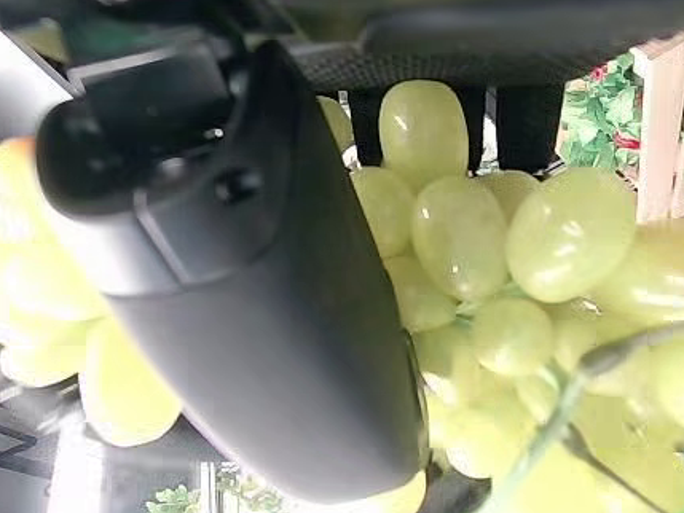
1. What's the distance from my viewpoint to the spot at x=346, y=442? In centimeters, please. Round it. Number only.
8
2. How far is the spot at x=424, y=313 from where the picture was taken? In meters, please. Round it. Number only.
0.10
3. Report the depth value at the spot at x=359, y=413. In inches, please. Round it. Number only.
3
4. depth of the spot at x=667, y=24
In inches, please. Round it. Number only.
2
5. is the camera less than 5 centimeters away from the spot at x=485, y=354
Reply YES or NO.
NO
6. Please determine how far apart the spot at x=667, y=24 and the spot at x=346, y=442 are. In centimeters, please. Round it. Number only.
7
